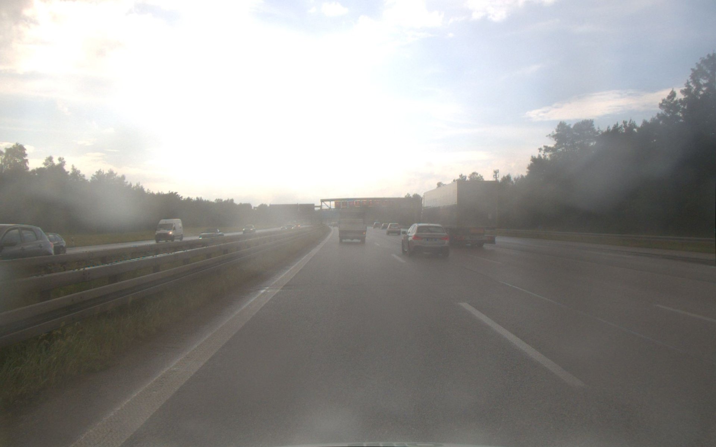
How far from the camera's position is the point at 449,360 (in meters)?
6.50

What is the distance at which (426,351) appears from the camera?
22.3ft

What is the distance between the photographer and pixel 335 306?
10531 millimetres

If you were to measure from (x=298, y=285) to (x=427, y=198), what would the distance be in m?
23.2

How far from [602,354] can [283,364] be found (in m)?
3.50

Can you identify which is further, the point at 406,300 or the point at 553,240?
the point at 553,240

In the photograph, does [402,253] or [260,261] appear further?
[402,253]

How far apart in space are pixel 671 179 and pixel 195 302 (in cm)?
5314

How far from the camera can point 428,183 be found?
36348 millimetres

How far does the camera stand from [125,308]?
8876 mm

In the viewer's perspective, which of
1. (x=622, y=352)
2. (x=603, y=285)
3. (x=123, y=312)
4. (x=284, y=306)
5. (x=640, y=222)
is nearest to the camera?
(x=622, y=352)

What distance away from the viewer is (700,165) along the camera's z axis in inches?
2042

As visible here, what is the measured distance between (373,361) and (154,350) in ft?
8.13

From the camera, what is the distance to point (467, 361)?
20.9 ft

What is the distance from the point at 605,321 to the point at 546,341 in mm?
2120

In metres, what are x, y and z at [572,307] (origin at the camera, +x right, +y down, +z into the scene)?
(3.60, 1.44, 10.38)

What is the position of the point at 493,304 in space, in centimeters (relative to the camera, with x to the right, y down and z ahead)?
(235, 146, 1095)

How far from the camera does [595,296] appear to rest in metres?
12.1

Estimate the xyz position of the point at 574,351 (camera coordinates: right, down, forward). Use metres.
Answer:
(2.36, 1.41, 6.76)

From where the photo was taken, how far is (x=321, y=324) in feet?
28.2

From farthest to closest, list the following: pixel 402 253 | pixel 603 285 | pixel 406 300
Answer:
pixel 402 253 → pixel 603 285 → pixel 406 300

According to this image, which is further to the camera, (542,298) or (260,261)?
(260,261)

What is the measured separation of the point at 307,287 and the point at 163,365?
741cm
